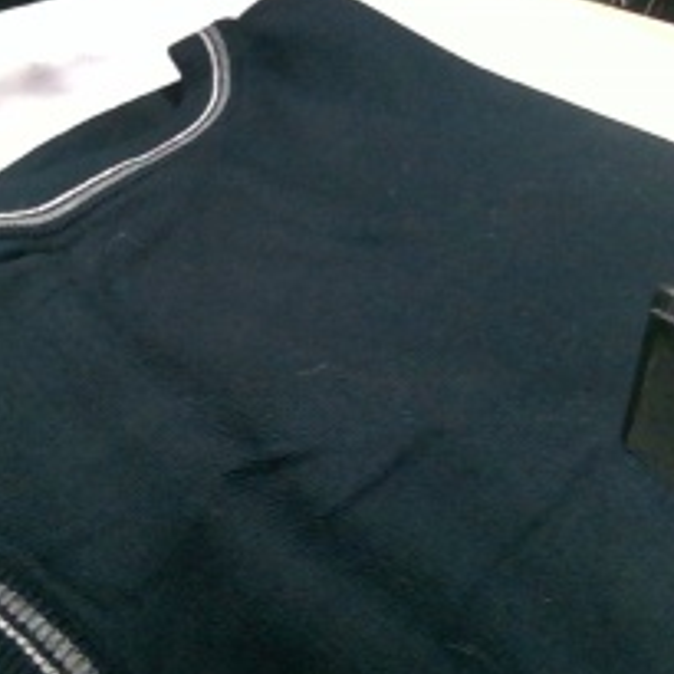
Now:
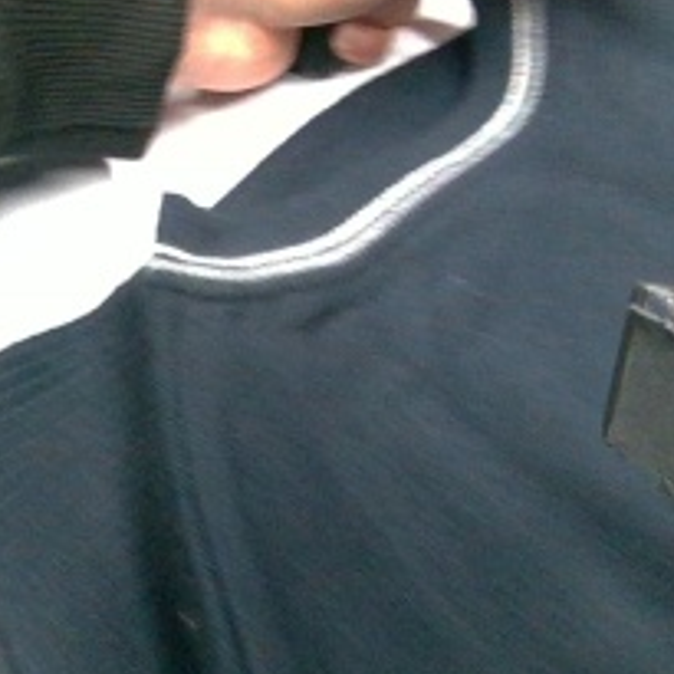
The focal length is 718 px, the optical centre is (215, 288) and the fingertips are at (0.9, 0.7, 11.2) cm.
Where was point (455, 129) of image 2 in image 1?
[149, 139]
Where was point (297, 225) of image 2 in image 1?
[10, 200]
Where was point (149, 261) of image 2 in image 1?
out of view
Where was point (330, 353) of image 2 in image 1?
[9, 274]
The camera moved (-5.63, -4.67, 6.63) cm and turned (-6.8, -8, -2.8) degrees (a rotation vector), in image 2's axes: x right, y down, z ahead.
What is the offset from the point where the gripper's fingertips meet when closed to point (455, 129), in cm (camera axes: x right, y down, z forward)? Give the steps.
In image 1: (149, 139)
Lens distortion: small
Corrected for the turn = (149, 139) rotated by (6.8, 8, 2.8) degrees = (259, 47)
Parallax in x = 259 − 455 = -196 px
Pixels from centre = 259 − 215 = 44 px
Depth = (focal length × move right − pixels from centre × move ahead) ÷ parallax = (718 × (-5.63) − 44 × 6.63) ÷ (-196) = (-4042.34 − 291.72) ÷ (-196) = -4334.06 ÷ (-196) = 22.1 cm
Right of the camera = (x − centre x) × depth ÷ focal length = (455 − 215) × 22.1 ÷ 718 = 7.4 cm
Down from the camera = (y − centre y) × depth ÷ focal length = (129 − 288) × 22.1 ÷ 718 = -4.9 cm
From the fingertips = (right, down, depth) − fingertips = (7.4, -4.9, 22.1) − (0.9, 0.7, 11.2) = (6.5, -5.6, 10.9) cm
Would the fingertips close on that exact spot? no
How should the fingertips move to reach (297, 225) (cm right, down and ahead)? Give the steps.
In image 1: (10, 200)
Lens distortion: small
Corrected for the turn = (10, 200) rotated by (6.8, 8, 2.8) degrees = (118, 108)
Parallax in x = 118 − 297 = -179 px
Pixels from centre = 118 − 215 = -97 px
Depth = (focal length × move right − pixels from centre × move ahead) ÷ parallax = (718 × (-5.63) − (-97) × 6.63) ÷ (-179) = (-4042.34 − (-643.11)) ÷ (-179) = -3399.23 ÷ (-179) = 19.0 cm
Right of the camera = (x − centre x) × depth ÷ focal length = (297 − 215) × 19.0 ÷ 718 = 2.2 cm
Down from the camera = (y − centre y) × depth ÷ focal length = (225 − 288) × 19.0 ÷ 718 = -1.7 cm
From the fingertips = (right, down, depth) − fingertips = (2.2, -1.7, 19.0) − (0.9, 0.7, 11.2) = (1.3, -2.4, 7.8) cm
Would the fingertips close on that exact spot? no
